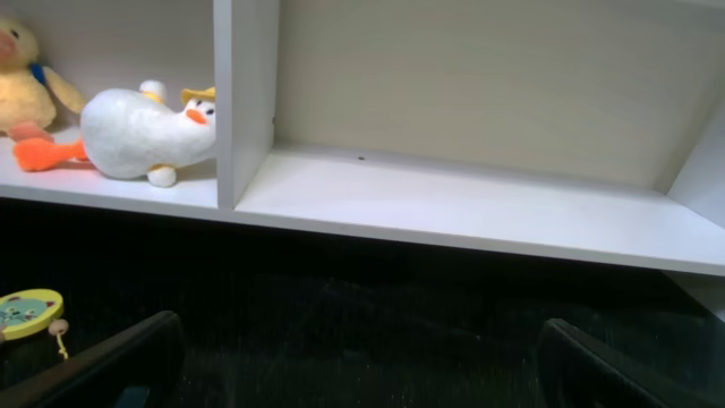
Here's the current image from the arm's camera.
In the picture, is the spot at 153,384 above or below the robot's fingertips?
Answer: Below
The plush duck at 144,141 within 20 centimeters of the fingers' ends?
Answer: No
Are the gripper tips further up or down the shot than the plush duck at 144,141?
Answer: Down
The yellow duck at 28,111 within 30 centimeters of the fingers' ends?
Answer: No
